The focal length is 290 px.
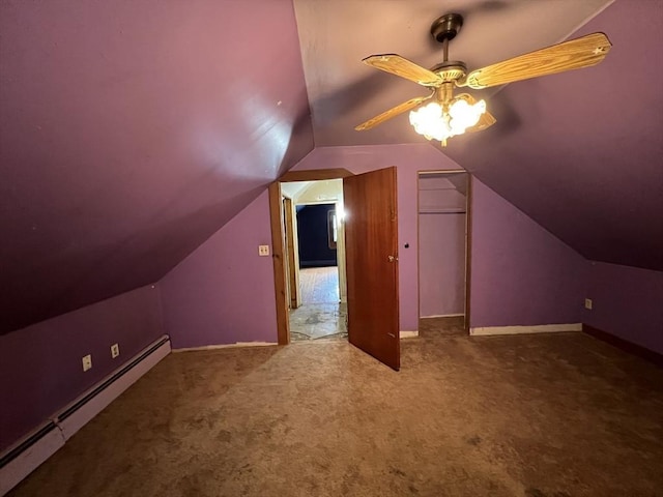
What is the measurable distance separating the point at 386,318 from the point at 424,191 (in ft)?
6.44

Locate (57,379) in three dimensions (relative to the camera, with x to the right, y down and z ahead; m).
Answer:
(-1.88, 0.90, 1.97)

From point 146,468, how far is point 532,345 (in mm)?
3530

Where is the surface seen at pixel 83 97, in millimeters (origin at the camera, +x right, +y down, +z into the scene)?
(-678, -412, 785)

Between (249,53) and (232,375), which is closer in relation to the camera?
(249,53)

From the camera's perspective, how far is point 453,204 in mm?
3902

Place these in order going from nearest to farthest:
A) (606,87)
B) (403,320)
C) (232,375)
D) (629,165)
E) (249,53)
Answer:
(249,53) → (606,87) → (629,165) → (232,375) → (403,320)

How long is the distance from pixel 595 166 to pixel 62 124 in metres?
2.74

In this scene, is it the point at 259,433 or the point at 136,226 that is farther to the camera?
the point at 259,433

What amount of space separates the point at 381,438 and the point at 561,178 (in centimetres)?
233

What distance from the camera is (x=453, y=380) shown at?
8.11 ft

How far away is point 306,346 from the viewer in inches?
127

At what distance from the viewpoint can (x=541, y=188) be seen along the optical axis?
2.57m

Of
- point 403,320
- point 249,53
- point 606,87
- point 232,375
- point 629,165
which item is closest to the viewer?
point 249,53

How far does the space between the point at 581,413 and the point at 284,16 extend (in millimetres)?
2974

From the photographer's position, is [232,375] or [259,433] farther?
[232,375]

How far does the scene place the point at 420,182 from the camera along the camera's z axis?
3.85 m

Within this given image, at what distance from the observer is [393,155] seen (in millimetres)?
3182

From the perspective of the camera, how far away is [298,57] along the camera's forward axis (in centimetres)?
141

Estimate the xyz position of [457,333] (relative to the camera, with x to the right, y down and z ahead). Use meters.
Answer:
(1.50, 1.02, 3.42)

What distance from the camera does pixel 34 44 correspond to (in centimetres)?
60

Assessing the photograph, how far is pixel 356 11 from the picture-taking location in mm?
1177

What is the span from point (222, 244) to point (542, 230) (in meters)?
3.59
